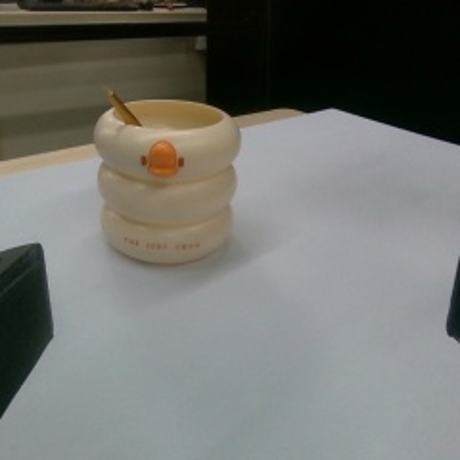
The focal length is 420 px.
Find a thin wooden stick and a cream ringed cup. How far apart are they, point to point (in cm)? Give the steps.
Thin wooden stick: pixel (123, 108), depth ≈ 25.7 cm
Cream ringed cup: pixel (167, 181), depth ≈ 26.4 cm
Gap across the image ≈ 5.2 cm
Depth gap = 26.4 - 25.7 = 0.7 cm
Straight-line distance = sqrt(gap across the image^2 + depth gap^2) = sqrt(5.2^2 + 0.7^2) = 5.2 cm
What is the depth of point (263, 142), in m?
0.545
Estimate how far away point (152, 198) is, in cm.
27.0
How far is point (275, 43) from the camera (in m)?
1.477
